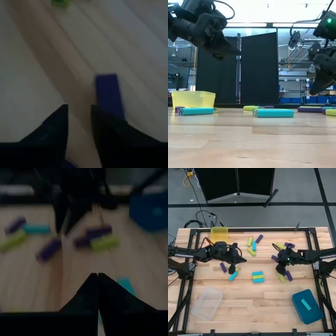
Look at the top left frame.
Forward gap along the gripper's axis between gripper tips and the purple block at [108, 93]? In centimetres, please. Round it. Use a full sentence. Along the tool axis, the purple block at [108, 93] sits beyond the tool tip by 5 cm.
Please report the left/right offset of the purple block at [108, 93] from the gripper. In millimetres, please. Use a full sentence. Measured sideways from the fingers, the position of the purple block at [108, 93] is 33 mm to the right.
